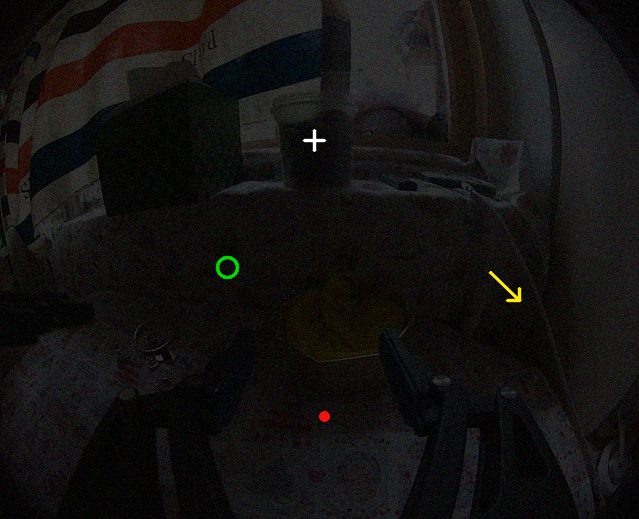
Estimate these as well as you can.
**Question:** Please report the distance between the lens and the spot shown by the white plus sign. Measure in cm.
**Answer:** 22.0 centimeters

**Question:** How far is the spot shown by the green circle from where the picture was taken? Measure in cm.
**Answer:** 27.6 centimeters

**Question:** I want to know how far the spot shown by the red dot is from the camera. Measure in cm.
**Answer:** 16.0 centimeters

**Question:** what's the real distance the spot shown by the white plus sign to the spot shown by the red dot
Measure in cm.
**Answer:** 24.7 centimeters

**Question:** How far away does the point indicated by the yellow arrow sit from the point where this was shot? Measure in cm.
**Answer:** 24.4 centimeters

